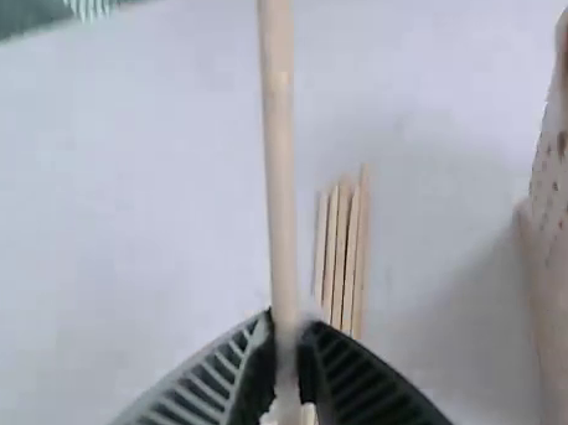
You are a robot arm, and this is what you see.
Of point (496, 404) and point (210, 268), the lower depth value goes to point (496, 404).
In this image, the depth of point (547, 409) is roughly 28 centimetres.
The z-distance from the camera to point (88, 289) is 37 centimetres.
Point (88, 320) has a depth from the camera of 36 centimetres.
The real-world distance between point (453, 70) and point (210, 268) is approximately 20 centimetres.
